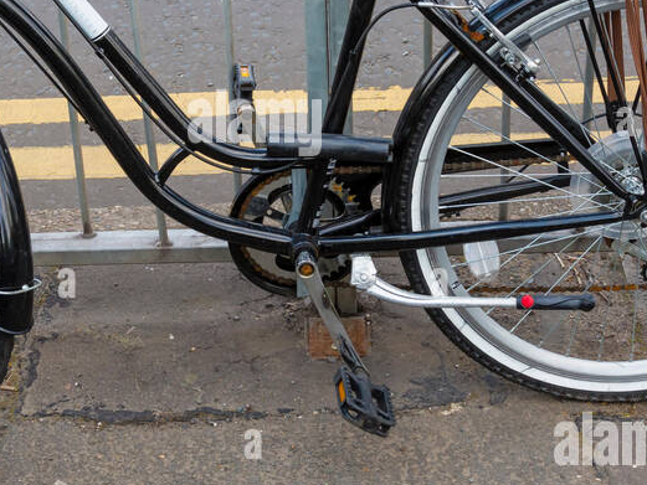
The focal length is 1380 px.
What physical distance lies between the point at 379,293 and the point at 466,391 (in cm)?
41

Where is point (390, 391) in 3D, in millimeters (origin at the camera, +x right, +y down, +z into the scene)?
(155, 346, 3241)

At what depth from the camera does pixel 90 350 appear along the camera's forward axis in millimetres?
3446

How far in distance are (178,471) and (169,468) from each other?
3 centimetres

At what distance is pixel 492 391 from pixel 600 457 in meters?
0.31

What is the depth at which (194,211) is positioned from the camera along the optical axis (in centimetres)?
306

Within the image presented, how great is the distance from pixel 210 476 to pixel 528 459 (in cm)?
70

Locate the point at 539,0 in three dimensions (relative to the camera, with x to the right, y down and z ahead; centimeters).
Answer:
(44, -50, 284)

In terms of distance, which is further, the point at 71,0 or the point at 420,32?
the point at 420,32

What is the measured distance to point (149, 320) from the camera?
11.6ft

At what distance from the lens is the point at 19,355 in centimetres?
343

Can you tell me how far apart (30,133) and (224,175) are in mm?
699

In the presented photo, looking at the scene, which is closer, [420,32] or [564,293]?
[564,293]

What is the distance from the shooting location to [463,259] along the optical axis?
3272 mm

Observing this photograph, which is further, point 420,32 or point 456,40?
point 420,32

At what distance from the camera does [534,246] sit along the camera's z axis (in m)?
3.18

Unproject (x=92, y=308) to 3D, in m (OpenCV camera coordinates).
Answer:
(-0.60, 0.17, 3.59)

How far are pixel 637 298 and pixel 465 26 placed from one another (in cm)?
105

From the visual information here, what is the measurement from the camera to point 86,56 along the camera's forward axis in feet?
15.7

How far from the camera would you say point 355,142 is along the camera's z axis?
2963 millimetres

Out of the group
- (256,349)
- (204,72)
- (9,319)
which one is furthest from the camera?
(204,72)

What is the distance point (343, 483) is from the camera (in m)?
3.04

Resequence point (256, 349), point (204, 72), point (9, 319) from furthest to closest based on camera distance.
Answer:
point (204, 72) → point (256, 349) → point (9, 319)
